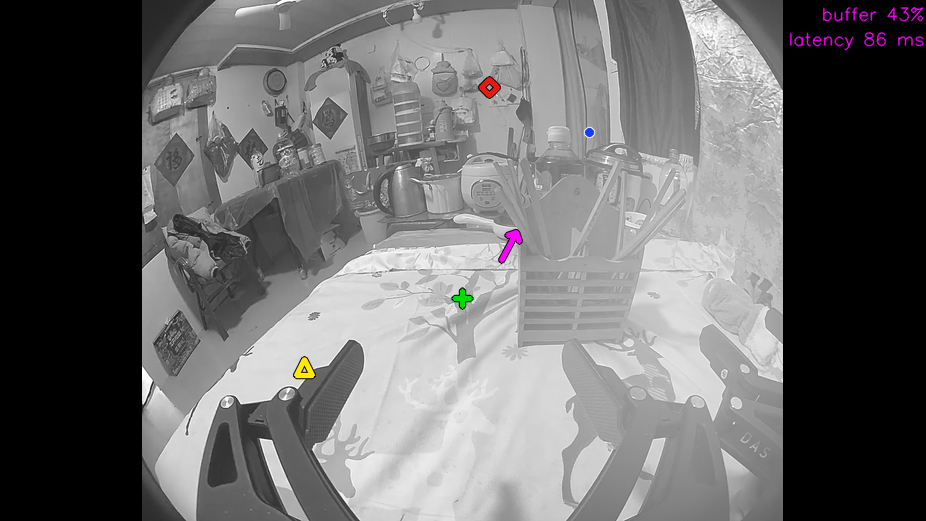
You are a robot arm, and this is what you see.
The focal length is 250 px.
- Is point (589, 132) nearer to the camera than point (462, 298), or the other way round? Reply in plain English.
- Point (462, 298).
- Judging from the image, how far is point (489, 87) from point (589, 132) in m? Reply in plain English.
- About 0.992 m, straight-line.
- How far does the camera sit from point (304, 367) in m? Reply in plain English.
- Point (304, 367) sits about 0.261 m away.
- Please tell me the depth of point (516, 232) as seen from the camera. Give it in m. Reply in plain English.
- Looks like 0.619 m.
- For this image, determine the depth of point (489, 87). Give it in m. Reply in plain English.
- About 1.813 m from the camera.
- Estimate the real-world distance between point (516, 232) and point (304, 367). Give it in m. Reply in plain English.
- It comes to 0.549 m.
